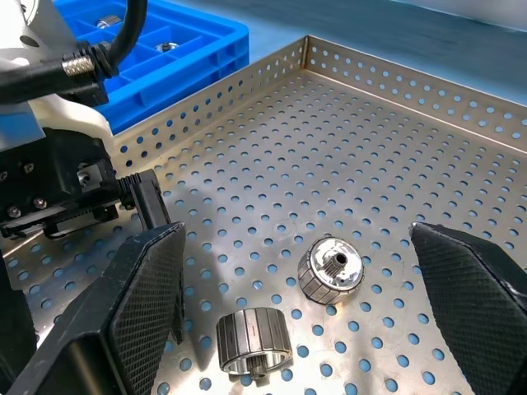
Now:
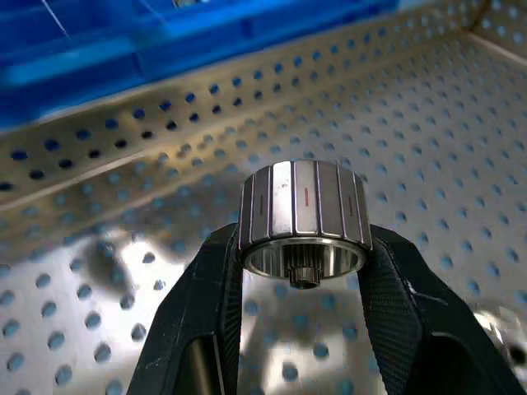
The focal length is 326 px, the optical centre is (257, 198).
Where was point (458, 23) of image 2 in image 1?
[295, 64]
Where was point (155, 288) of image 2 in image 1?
hidden
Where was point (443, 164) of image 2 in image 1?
[300, 164]
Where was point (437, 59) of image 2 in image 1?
[286, 92]
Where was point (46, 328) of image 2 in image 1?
hidden
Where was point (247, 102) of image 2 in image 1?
[152, 151]
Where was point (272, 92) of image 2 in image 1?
[170, 140]
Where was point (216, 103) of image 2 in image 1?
[129, 157]
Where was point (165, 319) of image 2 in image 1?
on the gripper
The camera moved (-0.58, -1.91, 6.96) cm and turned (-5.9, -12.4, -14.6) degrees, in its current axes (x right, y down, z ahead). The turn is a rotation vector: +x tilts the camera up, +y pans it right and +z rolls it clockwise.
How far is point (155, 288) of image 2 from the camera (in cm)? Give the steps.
In image 1: hidden, so can't triangulate
Depth ≈ 14.6 cm
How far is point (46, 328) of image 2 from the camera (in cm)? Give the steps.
In image 1: hidden, so can't triangulate
Depth ≈ 13.4 cm
